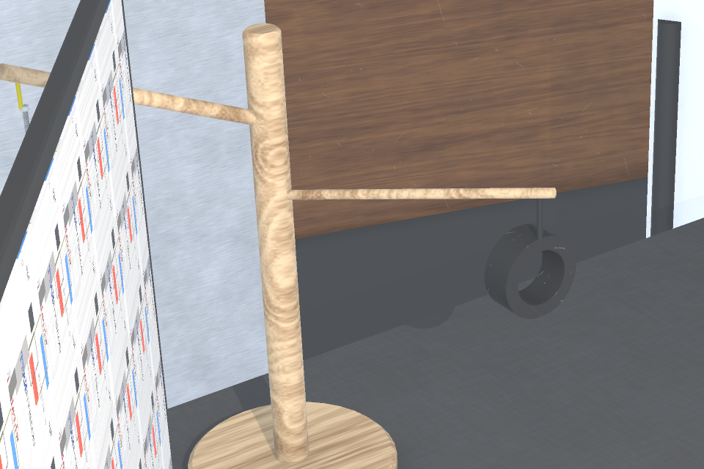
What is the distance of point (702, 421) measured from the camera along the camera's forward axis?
1106mm

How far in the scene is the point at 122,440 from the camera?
673mm

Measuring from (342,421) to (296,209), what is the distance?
7.430 ft

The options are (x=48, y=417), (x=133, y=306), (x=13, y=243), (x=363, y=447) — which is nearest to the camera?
(x=13, y=243)

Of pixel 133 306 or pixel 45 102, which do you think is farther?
pixel 133 306

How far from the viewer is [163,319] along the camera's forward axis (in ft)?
8.044

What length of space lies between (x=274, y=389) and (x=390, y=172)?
235.9 centimetres

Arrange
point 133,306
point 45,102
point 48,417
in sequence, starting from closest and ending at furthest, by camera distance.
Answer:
1. point 48,417
2. point 45,102
3. point 133,306

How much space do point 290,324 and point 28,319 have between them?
519 mm

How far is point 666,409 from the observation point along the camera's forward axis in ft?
3.677

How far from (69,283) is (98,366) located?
6.1 centimetres

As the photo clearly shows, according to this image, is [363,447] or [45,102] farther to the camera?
[363,447]

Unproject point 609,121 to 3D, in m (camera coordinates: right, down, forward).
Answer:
(0.519, -0.229, 3.483)

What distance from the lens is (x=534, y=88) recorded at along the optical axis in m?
3.401

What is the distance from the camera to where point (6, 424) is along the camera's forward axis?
0.464 m

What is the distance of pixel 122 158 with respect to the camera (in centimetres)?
71.0

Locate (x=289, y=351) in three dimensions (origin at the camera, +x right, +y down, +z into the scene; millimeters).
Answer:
(-37, 69, 1023)

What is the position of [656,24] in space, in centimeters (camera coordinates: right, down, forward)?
(35.4, -24.4, 200.2)

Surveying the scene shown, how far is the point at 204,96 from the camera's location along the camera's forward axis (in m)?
2.357

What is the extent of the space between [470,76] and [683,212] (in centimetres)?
130.3

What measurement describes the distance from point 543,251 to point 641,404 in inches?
8.87

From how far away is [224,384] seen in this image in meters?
2.552

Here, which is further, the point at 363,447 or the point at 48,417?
the point at 363,447
